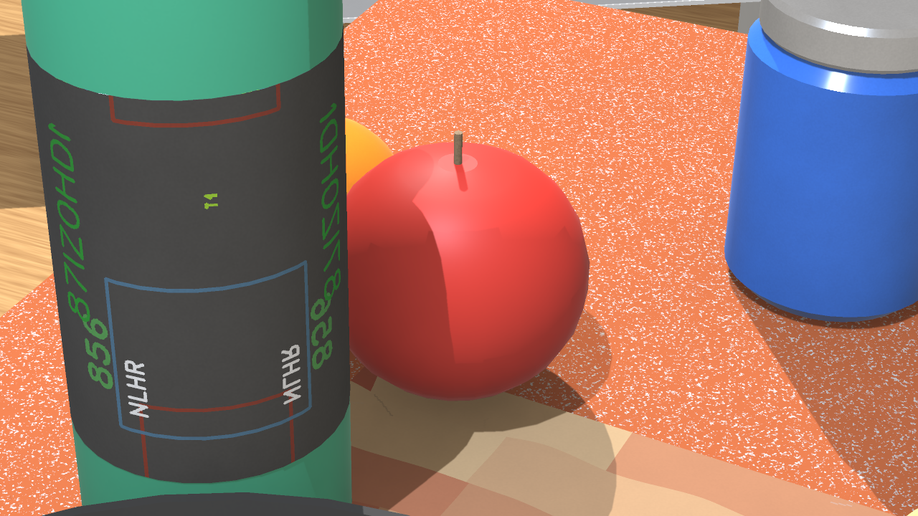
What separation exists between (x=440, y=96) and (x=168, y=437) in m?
0.315

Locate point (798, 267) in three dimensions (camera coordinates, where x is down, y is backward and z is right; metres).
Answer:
(0.003, -0.596, 0.112)

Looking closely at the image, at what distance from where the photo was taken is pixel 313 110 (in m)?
0.429

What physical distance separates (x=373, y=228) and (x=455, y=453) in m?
0.072

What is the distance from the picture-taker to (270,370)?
0.455 meters

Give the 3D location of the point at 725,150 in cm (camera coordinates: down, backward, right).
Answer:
(-4.2, -71.1, 10.4)

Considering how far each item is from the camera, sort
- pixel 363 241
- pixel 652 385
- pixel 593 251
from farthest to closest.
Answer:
1. pixel 593 251
2. pixel 652 385
3. pixel 363 241

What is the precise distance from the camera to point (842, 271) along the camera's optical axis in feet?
1.943

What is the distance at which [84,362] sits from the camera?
0.461 metres

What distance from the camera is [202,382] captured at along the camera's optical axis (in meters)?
0.450

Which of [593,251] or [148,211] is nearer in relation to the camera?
[148,211]

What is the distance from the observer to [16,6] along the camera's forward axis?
2387 millimetres

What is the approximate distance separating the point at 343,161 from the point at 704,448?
0.163 meters

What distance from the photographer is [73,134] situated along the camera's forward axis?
1.383 feet

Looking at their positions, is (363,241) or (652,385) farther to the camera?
(652,385)

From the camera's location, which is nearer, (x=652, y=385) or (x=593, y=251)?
(x=652, y=385)

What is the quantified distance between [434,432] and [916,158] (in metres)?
0.175

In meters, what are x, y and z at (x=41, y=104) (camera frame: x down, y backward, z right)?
(-0.036, -0.428, -0.098)

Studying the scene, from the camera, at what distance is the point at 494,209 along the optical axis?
52.6cm

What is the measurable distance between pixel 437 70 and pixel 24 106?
1.473 meters

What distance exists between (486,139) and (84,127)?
1.027ft

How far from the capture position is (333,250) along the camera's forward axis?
45.8cm

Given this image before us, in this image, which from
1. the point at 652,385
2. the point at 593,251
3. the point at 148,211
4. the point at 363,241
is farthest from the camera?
the point at 593,251
